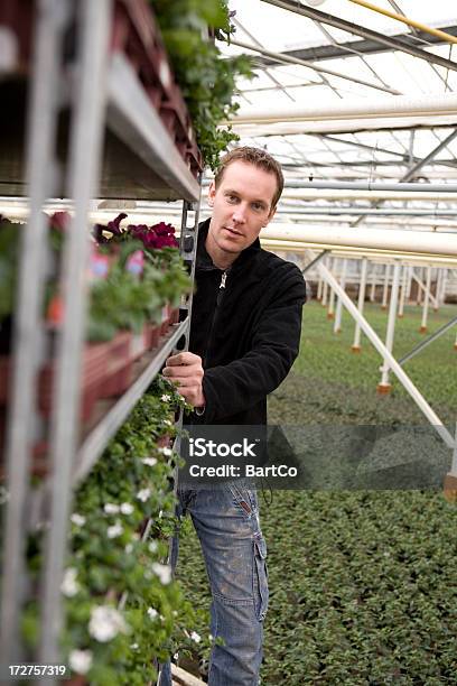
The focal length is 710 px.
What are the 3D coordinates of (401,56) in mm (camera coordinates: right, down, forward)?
(1962, -3245, 8000)

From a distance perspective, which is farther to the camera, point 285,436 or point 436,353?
point 436,353

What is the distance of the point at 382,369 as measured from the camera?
8039 mm

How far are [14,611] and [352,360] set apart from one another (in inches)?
370

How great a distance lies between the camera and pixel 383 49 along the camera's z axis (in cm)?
770

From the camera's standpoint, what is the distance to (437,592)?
3.36 meters

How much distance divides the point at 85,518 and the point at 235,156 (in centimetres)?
134

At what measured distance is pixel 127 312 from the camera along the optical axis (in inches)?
39.4

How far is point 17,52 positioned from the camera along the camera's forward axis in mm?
685

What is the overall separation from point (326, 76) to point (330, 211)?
8.99ft

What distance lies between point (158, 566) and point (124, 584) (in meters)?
0.20

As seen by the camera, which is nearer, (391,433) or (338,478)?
(338,478)

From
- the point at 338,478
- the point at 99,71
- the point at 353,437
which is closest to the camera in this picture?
the point at 99,71

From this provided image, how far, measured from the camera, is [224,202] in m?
2.07

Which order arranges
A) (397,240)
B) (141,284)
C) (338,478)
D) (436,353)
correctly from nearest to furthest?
(141,284) < (397,240) < (338,478) < (436,353)

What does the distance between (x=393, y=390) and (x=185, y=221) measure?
644 centimetres

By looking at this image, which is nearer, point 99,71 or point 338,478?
point 99,71

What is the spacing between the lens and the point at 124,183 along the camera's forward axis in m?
1.62

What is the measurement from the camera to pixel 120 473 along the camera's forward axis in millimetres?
1284

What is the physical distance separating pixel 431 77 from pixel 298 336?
757 cm

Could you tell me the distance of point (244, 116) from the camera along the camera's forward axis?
11.0 feet

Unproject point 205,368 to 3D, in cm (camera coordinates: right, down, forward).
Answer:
(-7, 8, 219)

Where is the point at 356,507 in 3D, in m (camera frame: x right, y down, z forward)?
(0.81, 1.04, 4.45)
